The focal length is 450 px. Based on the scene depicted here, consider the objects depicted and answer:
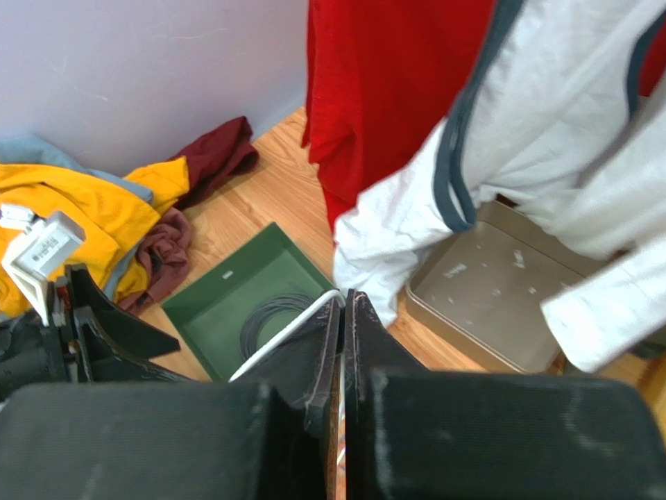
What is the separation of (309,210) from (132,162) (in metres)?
0.294

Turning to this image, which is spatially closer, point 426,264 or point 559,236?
point 559,236

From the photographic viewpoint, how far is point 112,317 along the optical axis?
40.9cm

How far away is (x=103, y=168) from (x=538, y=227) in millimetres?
636

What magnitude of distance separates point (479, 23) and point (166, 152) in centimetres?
52.8

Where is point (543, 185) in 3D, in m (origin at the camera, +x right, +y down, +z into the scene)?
(0.261, -0.080, 0.548)

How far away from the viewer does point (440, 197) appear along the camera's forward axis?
40.6cm

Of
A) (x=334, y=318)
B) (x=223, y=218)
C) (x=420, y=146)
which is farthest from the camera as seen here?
(x=223, y=218)

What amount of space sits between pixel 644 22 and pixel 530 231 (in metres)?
0.270

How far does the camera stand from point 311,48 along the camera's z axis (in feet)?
1.416

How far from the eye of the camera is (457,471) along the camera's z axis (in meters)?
0.030

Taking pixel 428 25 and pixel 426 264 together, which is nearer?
pixel 428 25

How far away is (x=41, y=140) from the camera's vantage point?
0.587m

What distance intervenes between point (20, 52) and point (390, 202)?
474 millimetres

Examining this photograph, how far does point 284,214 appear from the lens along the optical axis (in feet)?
2.296

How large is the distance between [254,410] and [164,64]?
2.386 ft

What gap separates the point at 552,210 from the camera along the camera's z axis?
0.526m

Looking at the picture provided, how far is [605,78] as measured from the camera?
1.537 ft

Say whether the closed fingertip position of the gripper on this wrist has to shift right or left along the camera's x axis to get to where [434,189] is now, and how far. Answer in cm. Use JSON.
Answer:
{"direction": "right", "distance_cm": 9.0}

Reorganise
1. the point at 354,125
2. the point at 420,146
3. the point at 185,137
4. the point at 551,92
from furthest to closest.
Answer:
the point at 185,137 → the point at 420,146 → the point at 354,125 → the point at 551,92

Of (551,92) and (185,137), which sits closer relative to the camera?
(551,92)

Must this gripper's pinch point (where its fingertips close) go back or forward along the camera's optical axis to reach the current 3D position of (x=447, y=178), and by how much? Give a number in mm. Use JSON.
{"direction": "forward", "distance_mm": 246}

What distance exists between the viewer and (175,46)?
654mm

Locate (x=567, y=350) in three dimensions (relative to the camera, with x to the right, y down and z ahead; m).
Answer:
(0.175, 0.075, 0.330)

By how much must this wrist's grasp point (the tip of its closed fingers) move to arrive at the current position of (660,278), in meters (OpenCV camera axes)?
(0.192, 0.001, 0.110)

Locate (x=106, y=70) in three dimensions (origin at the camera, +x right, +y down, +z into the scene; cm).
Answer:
(-30.9, -24.4, 60.9)

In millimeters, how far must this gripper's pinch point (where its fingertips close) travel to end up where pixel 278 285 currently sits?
492
